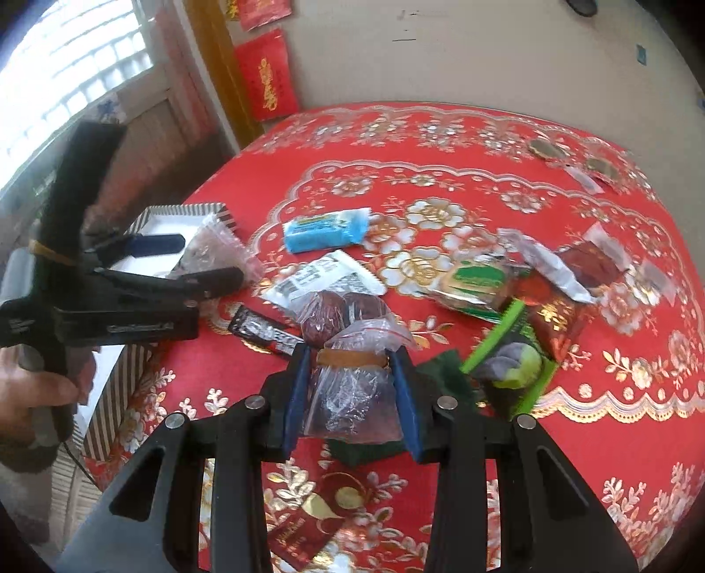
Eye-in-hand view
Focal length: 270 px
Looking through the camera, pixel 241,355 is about 203 millimetres away.
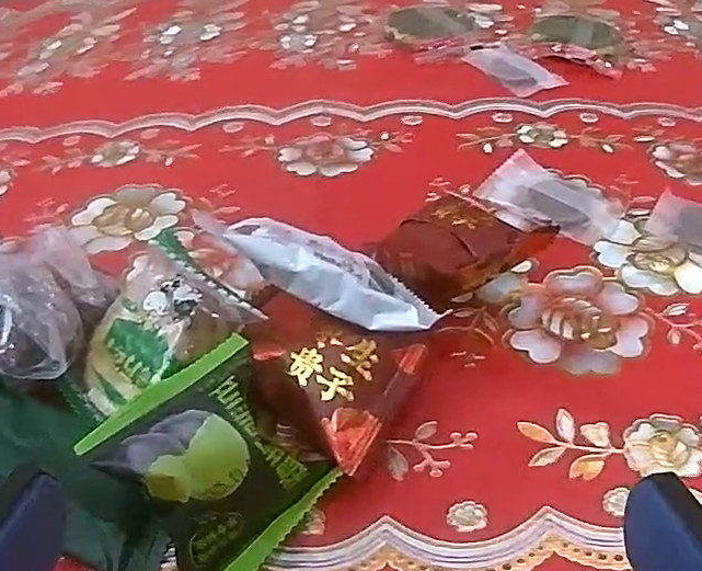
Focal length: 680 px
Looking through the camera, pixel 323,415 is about 202 millimetres away.
